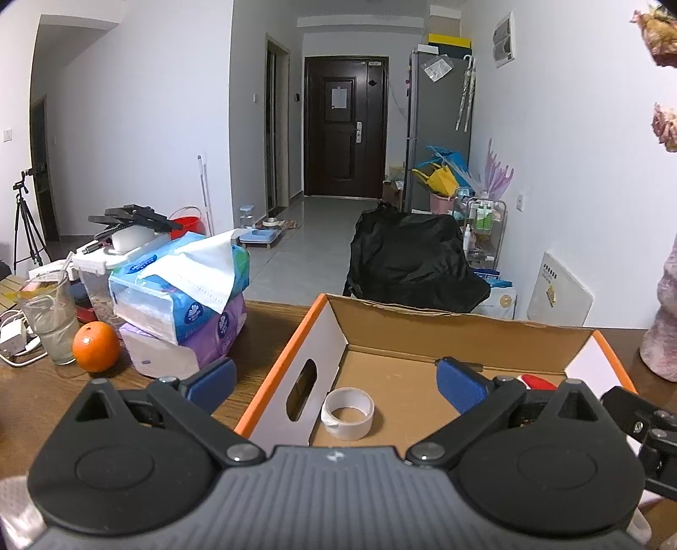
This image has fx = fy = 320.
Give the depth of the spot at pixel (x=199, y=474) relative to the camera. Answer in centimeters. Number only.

4.8

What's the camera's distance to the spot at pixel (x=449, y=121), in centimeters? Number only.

240.5

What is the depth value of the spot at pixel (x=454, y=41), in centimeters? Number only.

212.6

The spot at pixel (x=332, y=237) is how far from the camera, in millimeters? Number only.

2955

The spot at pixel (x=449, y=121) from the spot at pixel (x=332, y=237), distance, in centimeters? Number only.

153.6

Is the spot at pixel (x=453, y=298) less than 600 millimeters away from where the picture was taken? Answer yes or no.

no

